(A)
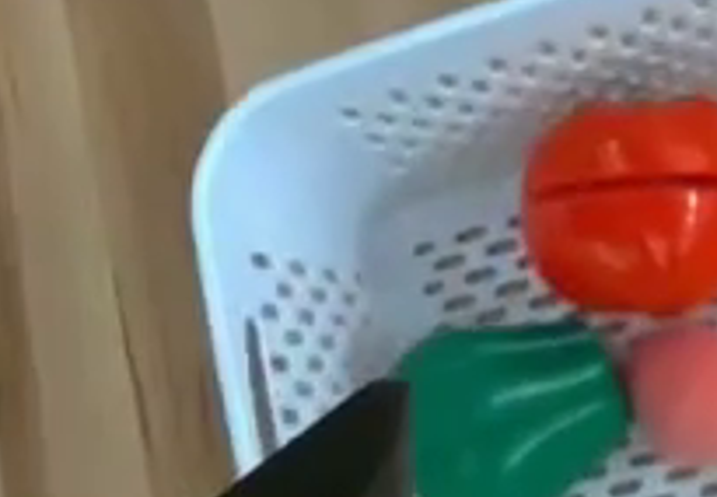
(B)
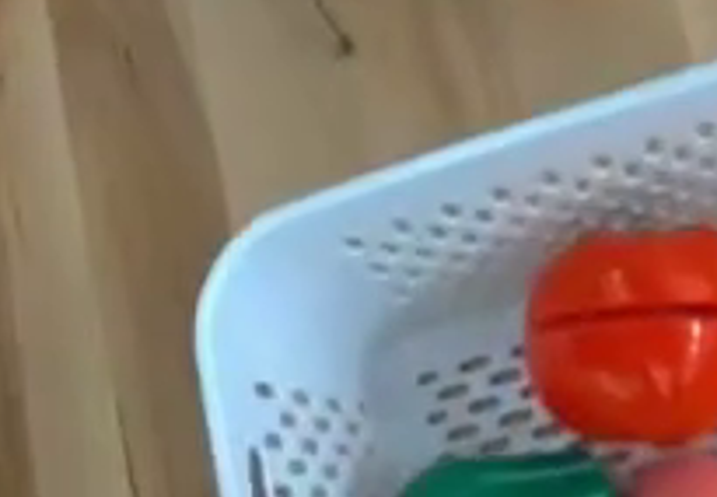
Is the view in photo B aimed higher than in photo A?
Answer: yes
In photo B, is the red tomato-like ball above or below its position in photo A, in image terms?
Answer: below
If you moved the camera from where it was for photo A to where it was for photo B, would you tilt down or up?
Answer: up
